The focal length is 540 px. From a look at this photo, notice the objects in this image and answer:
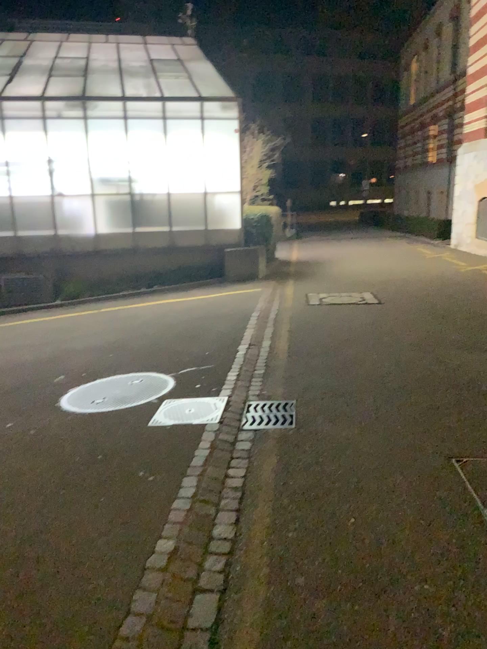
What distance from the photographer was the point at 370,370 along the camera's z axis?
4801 mm

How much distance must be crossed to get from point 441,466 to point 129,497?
1.73 m

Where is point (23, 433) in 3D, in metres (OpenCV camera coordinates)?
(-1.58, 0.84, 3.89)

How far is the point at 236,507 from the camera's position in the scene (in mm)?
2760

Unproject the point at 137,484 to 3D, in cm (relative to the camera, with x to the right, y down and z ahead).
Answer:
(-58, 92, 298)

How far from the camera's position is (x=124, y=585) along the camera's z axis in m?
2.17

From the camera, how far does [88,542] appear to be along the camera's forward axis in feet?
8.10

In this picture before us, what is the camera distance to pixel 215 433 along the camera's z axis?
3645 mm

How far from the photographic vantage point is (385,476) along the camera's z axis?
2975mm

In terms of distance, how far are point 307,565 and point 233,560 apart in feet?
1.04

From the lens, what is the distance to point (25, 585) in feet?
7.24

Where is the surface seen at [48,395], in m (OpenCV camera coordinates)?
(-1.70, 0.68, 4.74)

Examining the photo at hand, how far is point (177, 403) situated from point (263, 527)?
5.96 ft

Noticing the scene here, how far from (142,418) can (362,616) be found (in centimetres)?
234

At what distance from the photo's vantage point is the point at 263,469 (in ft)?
10.3

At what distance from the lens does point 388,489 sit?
285 cm

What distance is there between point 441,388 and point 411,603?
8.36 ft
